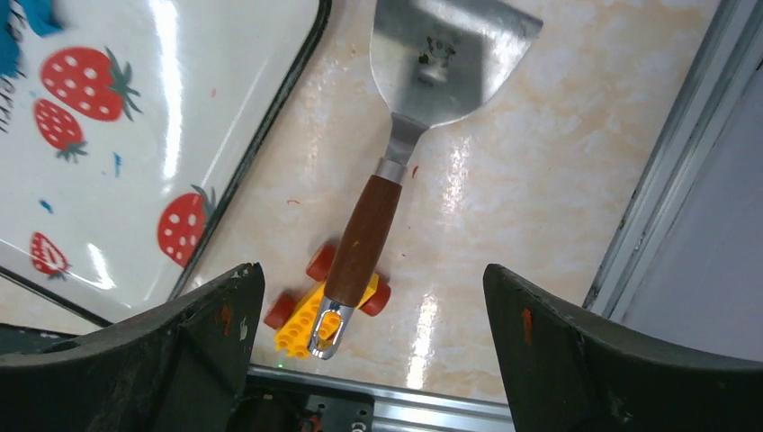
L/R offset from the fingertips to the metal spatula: 43 millimetres right.
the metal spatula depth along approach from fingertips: 137 millimetres.
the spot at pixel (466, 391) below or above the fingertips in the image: Below.
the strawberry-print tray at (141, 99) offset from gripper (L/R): 152 millimetres left.
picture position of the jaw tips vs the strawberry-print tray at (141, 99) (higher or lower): Lower.
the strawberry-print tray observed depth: 251 millimetres.
